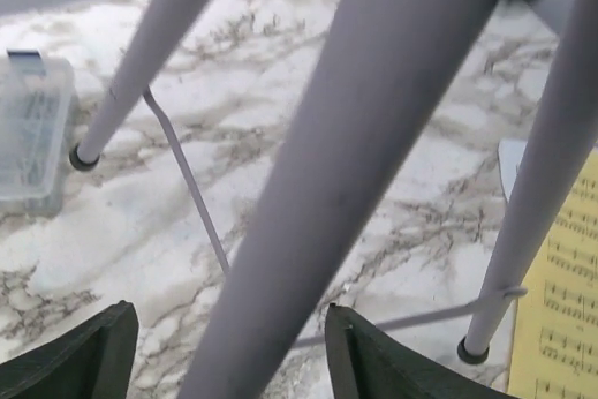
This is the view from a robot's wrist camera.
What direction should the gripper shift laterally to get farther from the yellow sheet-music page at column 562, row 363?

Left.

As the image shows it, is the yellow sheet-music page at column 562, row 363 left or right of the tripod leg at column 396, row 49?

Right.

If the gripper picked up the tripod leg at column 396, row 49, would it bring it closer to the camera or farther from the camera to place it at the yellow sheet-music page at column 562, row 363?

Farther.

